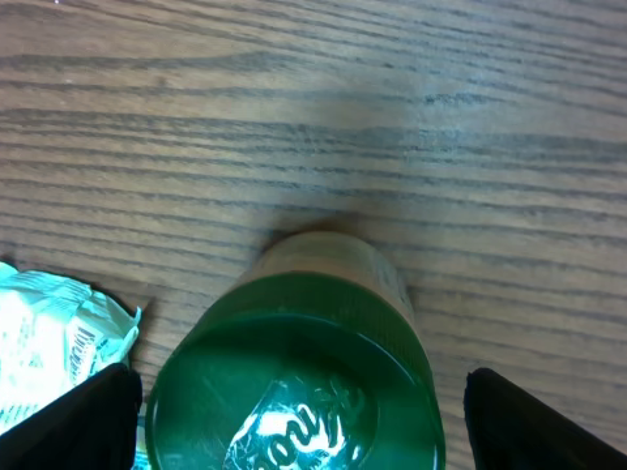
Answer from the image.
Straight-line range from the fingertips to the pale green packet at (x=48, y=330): 4.9 inches.
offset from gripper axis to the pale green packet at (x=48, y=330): Left by 4.1 inches, down by 1.3 inches.
